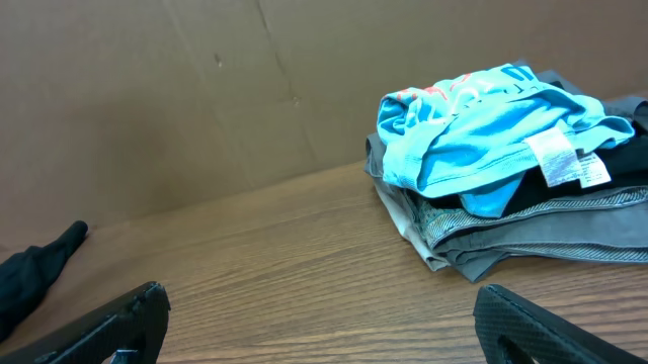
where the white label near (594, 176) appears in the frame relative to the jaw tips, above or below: above
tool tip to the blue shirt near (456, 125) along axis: 22.0 centimetres
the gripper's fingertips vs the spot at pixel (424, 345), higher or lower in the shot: higher
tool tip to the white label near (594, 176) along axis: 17.9 centimetres
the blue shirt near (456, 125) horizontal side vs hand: right
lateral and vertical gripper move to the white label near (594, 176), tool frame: right: 22.8 centimetres; down: 3.9 centimetres
